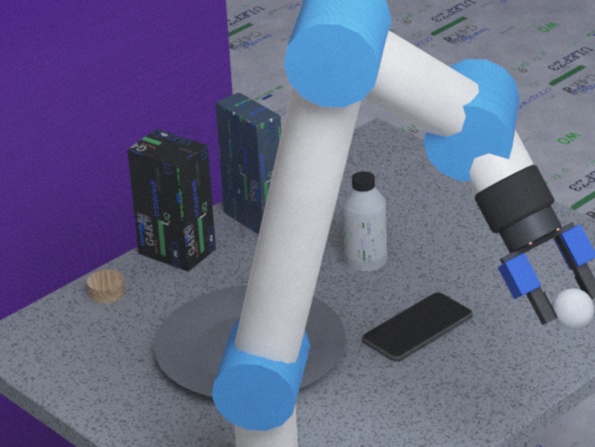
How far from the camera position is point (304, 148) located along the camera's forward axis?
1939 mm

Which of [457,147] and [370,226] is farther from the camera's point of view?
[370,226]

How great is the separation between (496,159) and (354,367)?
0.530 meters

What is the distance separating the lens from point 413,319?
252.8 centimetres

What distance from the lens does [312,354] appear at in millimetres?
2478

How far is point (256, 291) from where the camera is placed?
80.82 inches

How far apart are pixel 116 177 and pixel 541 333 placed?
88.4 cm

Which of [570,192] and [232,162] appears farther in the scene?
[570,192]

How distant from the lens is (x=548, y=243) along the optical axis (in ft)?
8.771

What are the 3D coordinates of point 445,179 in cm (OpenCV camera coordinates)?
(21.0, -6.2, 282.0)

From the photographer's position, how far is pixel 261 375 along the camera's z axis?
6.831 feet

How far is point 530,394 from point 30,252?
0.965 metres

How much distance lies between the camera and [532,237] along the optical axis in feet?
6.591

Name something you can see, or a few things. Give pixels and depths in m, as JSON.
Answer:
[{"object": "box", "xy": [172, 199], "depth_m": 2.602}, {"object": "cylinder", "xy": [105, 286], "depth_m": 2.600}]

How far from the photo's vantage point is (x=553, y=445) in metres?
3.423

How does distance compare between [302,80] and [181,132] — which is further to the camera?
[181,132]

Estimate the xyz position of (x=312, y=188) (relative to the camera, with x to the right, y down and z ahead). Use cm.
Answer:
(1.4, -3.4, 196.3)

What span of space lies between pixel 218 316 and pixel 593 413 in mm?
1142
